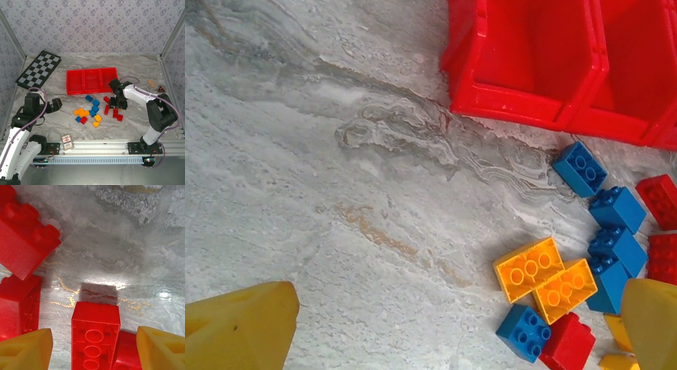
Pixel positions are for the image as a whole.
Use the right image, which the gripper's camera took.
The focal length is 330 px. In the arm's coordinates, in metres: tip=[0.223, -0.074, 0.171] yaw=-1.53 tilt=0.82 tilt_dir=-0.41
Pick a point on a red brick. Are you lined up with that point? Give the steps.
Red brick: at (569, 342)
Where the gripper would land if it went straight down: (365, 280)
Gap right in the image ≈ 0.160 m
Gap up in the image ≈ -0.052 m
Image right, in the arm's axes = (cos(yaw), sin(yaw)) = (cos(-1.53), sin(-1.53)) = (0.041, -0.999)
Image up, in the arm's axes = (-sin(yaw), cos(yaw)) = (0.999, 0.041)
Move = gap right · image right + gap up · image up = 0.160 · (0.041, -0.999) + (-0.052) · (0.999, 0.041) = (-0.045, -0.162) m
Target = tip + move = (0.223, -0.074) + (-0.045, -0.162) = (0.178, -0.236) m
Length of the move = √((-0.045)² + (-0.162)²) = 0.168 m
Lined up (within 0.02 m)? 0.168 ≥ 0.02, so no
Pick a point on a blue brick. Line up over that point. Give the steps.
Blue brick: at (524, 330)
Where the gripper would land if it went straight down: (365, 280)
Gap right in the image ≈ 0.124 m
Gap up in the image ≈ -0.041 m
Image right, in the arm's axes = (cos(yaw), sin(yaw)) = (cos(-1.53), sin(-1.53)) = (0.041, -0.999)
Image up, in the arm's axes = (-sin(yaw), cos(yaw)) = (0.999, 0.041)
Move = gap right · image right + gap up · image up = 0.124 · (0.041, -0.999) + (-0.041) · (0.999, 0.041) = (-0.036, -0.126) m
Target = tip + move = (0.223, -0.074) + (-0.036, -0.126) = (0.187, -0.200) m
Length of the move = √((-0.036)² + (-0.126)²) = 0.131 m
Lined up to begin with (within 0.02 m)? 0.131 ≥ 0.02, so no
